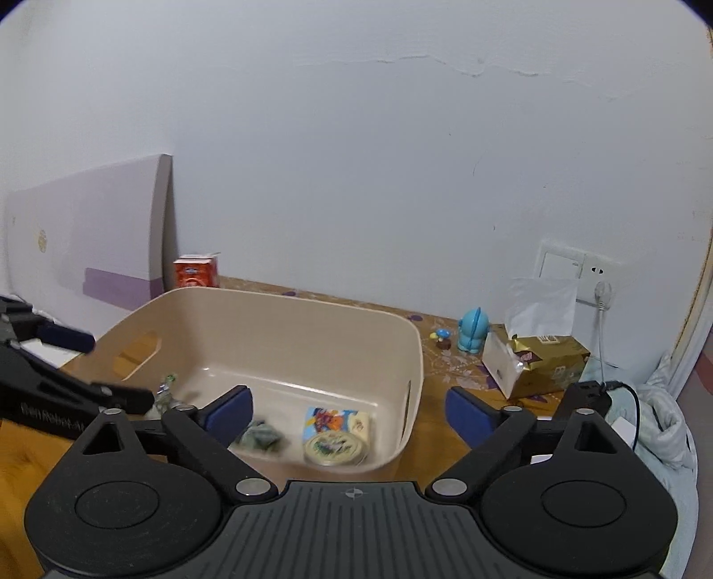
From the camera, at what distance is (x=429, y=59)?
0.419 m

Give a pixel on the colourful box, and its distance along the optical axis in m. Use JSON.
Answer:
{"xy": [337, 421], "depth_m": 0.323}

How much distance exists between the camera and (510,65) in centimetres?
38.2

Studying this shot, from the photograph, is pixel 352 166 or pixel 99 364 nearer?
pixel 99 364

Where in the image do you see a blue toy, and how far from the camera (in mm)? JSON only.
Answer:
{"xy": [473, 332], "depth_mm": 478}

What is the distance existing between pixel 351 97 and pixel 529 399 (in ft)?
1.802

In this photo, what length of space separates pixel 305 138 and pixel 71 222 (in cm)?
82.5

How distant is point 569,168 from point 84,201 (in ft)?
3.899

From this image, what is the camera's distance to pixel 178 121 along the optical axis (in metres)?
0.592

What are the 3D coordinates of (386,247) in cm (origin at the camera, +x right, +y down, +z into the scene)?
(6.0, -11.6, 58.1)

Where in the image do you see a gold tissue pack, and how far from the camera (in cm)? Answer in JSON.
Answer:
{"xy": [542, 363], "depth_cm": 37.1}

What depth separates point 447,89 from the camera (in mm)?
435

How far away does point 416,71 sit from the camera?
1.429 feet

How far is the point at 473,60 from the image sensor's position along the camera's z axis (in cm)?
39.8

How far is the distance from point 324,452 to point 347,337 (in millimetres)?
132

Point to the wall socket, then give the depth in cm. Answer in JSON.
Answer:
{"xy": [595, 270], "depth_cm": 46.7}

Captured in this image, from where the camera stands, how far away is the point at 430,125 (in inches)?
18.51

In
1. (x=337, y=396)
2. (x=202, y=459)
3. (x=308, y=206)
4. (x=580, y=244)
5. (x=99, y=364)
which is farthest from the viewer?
(x=308, y=206)

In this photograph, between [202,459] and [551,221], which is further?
[551,221]

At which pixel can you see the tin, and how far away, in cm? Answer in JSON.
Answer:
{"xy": [333, 448], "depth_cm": 27.0}

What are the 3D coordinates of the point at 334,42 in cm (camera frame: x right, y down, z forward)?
(-3.2, -48.0, 44.5)

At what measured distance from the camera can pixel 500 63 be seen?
0.385 metres
